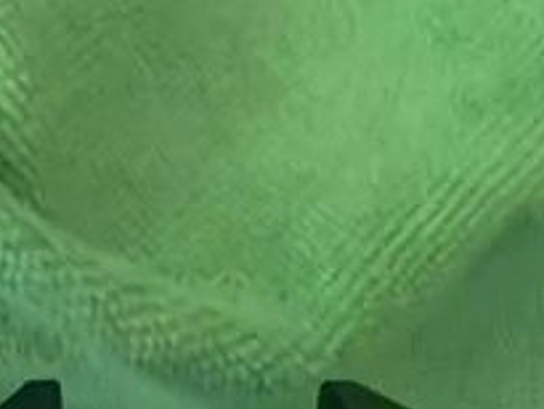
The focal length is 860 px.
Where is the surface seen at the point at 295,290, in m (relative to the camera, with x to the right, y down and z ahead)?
(0.003, 0.012, 0.123)

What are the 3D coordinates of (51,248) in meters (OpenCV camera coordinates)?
(-0.028, 0.006, 0.107)

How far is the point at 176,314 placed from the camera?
0.370 feet

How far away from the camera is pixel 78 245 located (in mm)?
108

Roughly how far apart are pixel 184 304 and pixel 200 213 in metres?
0.02

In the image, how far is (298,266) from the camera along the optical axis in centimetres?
12.5

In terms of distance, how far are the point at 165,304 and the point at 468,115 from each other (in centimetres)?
5.6

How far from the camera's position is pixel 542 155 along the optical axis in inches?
5.48

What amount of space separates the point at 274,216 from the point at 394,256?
0.059 ft

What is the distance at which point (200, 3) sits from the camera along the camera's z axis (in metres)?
0.14

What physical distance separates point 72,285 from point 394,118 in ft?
0.19

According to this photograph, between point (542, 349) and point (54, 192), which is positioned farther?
point (542, 349)

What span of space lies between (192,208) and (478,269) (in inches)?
1.92

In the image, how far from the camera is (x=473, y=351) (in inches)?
6.29

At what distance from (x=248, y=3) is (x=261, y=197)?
3.7 centimetres

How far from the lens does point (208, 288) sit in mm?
117

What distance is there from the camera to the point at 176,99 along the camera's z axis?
13.5 cm

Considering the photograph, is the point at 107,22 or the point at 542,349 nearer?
the point at 107,22

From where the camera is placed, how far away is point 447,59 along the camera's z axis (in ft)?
0.47

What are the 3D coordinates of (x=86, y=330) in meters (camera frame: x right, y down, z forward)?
(-0.025, 0.017, 0.111)
